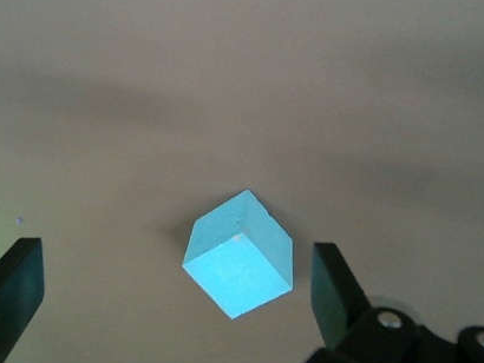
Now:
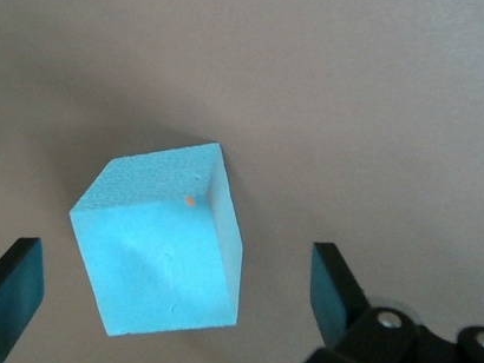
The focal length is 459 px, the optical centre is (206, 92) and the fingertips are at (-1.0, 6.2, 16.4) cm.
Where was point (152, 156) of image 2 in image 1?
[214, 212]
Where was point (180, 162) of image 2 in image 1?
[228, 211]
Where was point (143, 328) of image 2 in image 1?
[247, 312]
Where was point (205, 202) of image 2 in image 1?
[245, 235]
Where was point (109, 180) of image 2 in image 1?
[196, 237]
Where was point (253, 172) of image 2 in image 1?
[285, 197]
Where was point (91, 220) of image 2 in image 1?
[195, 267]
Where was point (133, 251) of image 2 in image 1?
[223, 275]
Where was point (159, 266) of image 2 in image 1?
[240, 278]
